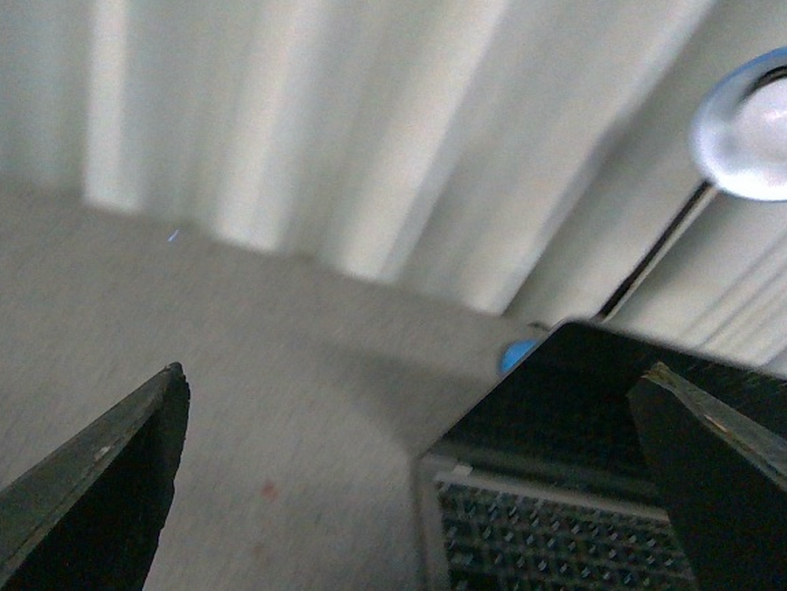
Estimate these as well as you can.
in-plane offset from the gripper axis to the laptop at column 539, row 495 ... right: 14 cm; down: 32 cm
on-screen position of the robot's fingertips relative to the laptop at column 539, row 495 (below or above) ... above
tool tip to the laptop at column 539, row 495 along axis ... 22 cm
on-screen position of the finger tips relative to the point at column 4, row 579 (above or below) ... above
